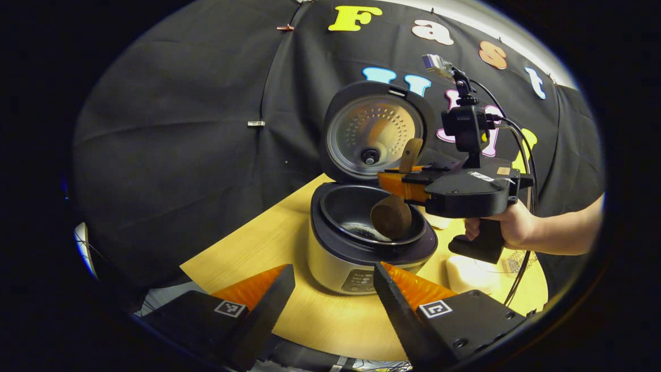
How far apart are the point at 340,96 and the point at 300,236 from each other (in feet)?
1.206

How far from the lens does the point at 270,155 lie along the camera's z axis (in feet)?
3.022

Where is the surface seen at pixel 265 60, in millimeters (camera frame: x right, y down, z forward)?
(-343, -737, 671)

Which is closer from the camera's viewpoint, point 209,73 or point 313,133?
point 209,73

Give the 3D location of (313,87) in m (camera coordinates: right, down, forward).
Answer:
(-0.088, -0.562, 0.775)

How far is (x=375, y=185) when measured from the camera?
0.416 metres

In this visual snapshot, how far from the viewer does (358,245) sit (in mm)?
239

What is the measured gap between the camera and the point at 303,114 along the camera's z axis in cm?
84.6

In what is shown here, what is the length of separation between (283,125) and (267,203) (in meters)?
0.509

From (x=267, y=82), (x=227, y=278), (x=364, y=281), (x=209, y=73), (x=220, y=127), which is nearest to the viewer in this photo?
(x=364, y=281)

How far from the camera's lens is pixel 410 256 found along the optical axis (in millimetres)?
226

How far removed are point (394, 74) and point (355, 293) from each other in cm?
94.8

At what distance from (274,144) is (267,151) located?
0.058m

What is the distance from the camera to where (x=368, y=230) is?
0.424 meters

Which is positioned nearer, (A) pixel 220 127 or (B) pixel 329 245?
(B) pixel 329 245

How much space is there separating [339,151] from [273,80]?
753mm

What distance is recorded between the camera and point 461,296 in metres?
0.060

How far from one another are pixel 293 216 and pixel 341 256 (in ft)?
1.028

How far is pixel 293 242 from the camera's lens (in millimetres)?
410

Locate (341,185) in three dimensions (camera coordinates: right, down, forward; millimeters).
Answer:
(23, -2, 394)

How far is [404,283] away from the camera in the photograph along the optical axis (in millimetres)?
100

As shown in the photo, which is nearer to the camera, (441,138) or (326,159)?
(326,159)

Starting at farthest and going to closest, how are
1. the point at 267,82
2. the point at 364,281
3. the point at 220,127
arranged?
the point at 267,82, the point at 220,127, the point at 364,281
